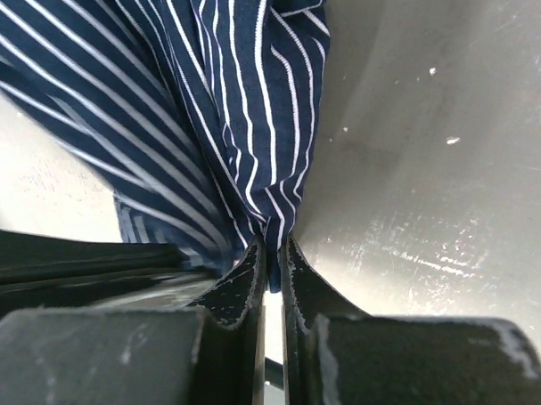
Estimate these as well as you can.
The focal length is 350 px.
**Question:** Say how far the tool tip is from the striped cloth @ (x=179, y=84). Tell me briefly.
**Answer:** 76 millimeters in a straight line.

